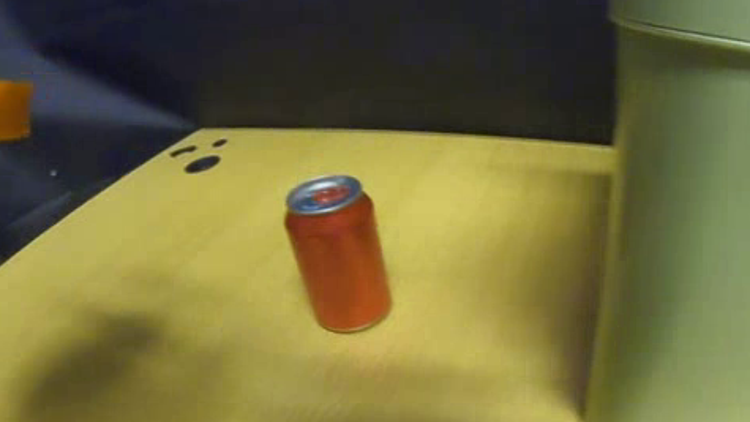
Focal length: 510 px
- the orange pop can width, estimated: 0.056 meters
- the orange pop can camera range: 0.312 meters
